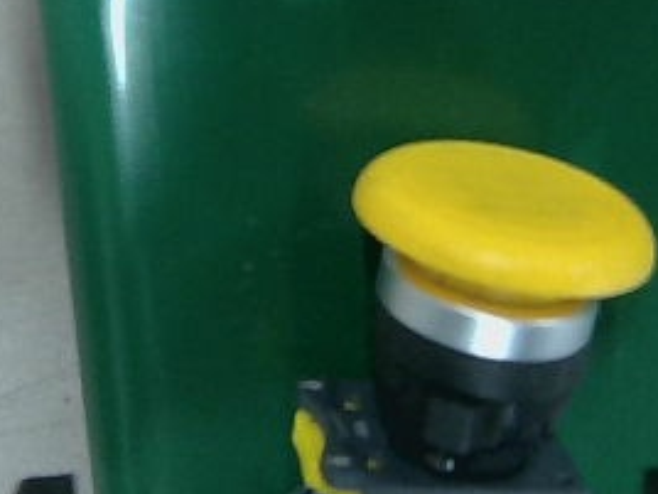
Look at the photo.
Question: What is the length of the yellow cap at pixel (499,227) at its widest or tallest, whichever is longer? In centimetres, please.
Answer: 4.1 cm

